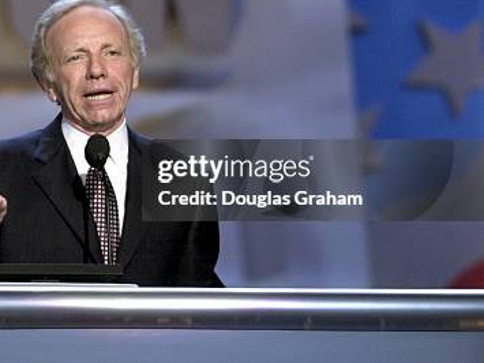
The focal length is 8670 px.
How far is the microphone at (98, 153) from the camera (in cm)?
1342.2
